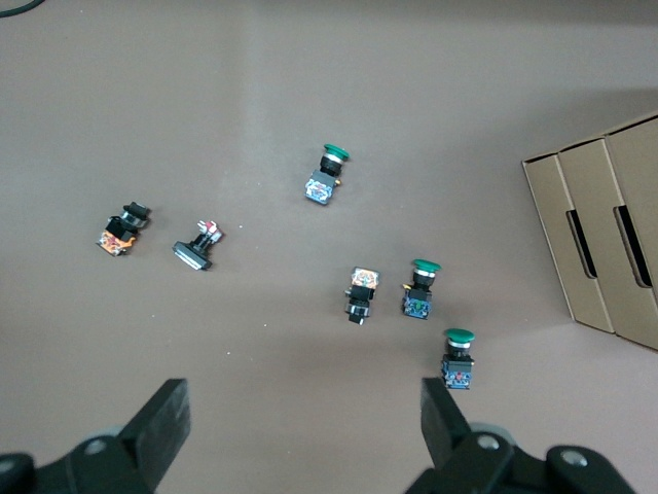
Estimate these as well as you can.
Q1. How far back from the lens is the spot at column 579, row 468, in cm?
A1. 9.3

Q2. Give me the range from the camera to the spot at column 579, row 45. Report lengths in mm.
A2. 543

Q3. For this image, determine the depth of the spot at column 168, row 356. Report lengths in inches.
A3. 22.6

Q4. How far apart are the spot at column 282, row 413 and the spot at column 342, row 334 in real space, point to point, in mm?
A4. 145

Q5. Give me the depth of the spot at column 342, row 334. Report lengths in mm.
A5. 568

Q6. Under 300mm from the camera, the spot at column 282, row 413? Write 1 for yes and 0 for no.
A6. 0

